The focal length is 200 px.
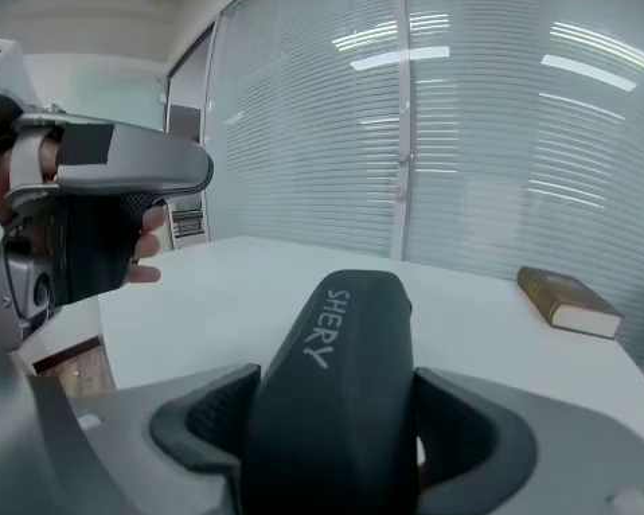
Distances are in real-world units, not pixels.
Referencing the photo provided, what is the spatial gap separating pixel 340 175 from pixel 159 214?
0.595 m

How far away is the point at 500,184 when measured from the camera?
14.82 inches

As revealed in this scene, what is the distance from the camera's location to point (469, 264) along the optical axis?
46.0cm

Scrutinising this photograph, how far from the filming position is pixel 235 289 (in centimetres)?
38.9

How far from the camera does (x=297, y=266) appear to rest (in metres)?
0.514

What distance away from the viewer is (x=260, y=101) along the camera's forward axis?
722mm

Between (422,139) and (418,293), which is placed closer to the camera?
(418,293)

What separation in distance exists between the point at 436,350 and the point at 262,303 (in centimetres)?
27.7

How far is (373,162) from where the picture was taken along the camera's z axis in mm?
549

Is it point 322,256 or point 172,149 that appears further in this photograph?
point 322,256

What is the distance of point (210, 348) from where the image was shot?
0.752 ft

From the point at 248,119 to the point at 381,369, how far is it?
101.8 centimetres

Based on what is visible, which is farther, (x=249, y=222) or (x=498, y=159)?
(x=249, y=222)

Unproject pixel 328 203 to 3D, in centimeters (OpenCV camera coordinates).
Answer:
(2.1, -17.9, 66.2)

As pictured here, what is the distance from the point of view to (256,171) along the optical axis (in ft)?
2.661

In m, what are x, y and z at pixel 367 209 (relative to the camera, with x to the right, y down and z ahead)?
(0.137, -0.147, 0.594)

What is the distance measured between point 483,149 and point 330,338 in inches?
22.47

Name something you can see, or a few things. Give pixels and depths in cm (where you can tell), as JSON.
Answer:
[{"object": "case", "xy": [335, 343], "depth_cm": 9.6}, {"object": "book", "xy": [569, 301]}]
